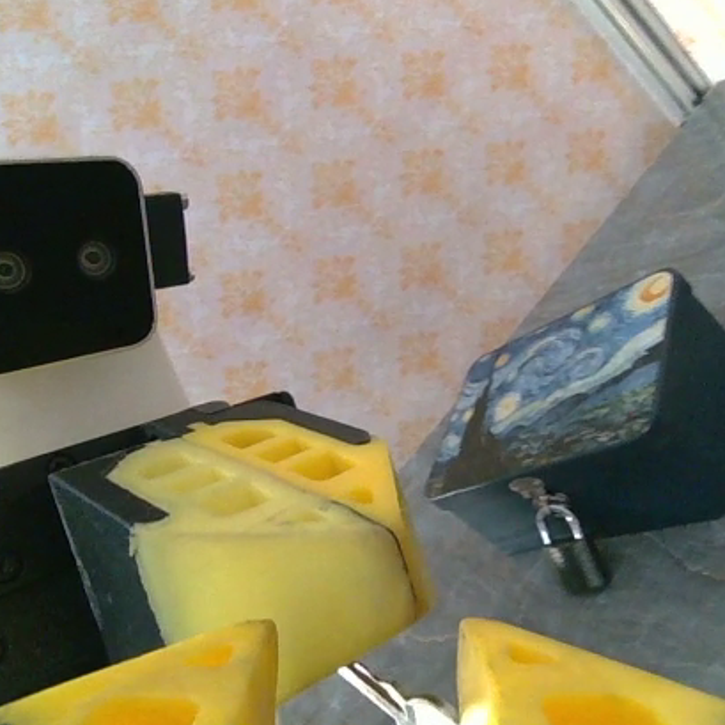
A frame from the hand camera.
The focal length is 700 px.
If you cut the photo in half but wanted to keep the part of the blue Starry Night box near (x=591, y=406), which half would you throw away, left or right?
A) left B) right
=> A
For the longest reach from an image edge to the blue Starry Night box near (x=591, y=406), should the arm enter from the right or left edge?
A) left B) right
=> A
